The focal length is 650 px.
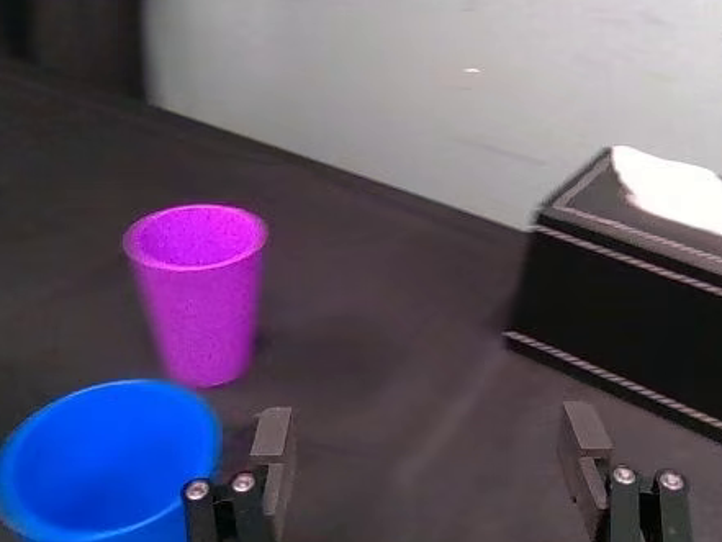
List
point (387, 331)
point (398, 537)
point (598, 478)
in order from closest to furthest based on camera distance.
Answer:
point (598, 478), point (398, 537), point (387, 331)

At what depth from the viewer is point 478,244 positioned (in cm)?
49.2

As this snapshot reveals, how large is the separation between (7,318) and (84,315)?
1.68 inches

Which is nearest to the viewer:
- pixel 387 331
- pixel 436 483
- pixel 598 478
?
pixel 598 478

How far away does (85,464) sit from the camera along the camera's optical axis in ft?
0.758

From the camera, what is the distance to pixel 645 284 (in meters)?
0.318

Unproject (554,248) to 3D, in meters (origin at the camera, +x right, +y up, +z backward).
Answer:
(0.104, 0.012, -0.342)

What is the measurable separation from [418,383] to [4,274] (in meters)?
0.279

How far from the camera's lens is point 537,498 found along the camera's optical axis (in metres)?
0.298

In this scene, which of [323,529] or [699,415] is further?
[699,415]

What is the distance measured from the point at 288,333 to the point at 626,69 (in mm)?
481

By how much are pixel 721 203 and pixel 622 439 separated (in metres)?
0.135

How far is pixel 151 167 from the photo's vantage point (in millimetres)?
576

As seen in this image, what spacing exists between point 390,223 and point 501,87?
32.5cm

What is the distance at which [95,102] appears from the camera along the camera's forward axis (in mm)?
705

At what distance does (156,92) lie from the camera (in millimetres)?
1131

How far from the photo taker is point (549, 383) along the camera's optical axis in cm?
36.4

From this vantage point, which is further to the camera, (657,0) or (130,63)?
(130,63)

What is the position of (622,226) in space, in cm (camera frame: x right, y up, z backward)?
(13.6, 2.3, -32.8)

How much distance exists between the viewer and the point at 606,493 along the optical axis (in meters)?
0.152

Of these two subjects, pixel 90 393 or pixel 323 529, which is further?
pixel 323 529

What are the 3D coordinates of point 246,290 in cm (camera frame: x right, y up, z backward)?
(-5.7, -1.0, -32.3)

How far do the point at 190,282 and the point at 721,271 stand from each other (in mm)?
247
